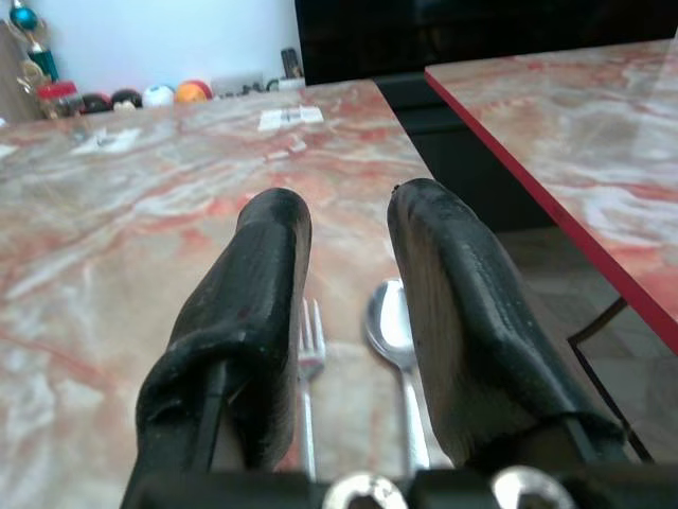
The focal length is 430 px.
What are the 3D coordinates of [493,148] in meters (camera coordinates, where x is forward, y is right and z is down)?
(0.405, 0.146, -0.095)

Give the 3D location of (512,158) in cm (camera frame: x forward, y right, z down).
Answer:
(35.6, 14.4, -7.5)

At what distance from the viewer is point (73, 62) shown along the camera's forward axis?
974mm

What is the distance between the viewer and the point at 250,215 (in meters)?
0.09

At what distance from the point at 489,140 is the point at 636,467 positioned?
402 millimetres

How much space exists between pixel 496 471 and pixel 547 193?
0.26 meters

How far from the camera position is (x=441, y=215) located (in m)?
0.08

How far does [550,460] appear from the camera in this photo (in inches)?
2.27

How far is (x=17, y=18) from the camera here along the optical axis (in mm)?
894

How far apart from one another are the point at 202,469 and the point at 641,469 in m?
0.05

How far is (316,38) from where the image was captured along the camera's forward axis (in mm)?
904

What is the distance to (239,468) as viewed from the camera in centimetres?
6.3

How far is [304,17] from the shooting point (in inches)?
34.65

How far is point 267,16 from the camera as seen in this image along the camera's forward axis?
3.105ft

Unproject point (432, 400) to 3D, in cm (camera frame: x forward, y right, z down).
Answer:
(9.5, 2.1, 3.4)
